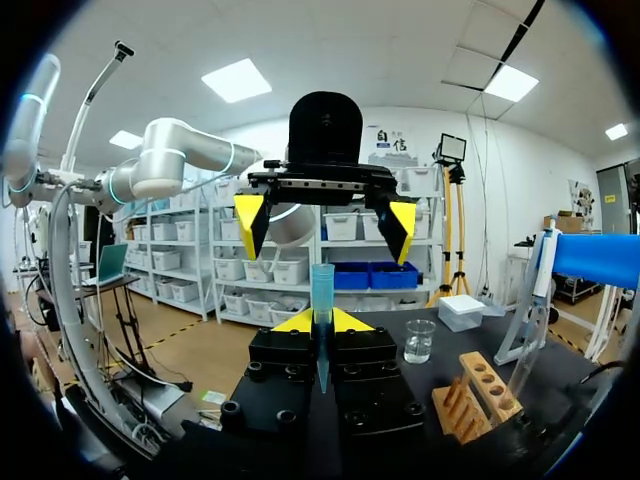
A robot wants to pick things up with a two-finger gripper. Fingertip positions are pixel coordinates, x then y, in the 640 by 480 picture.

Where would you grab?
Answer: [[399, 336], [438, 338]]

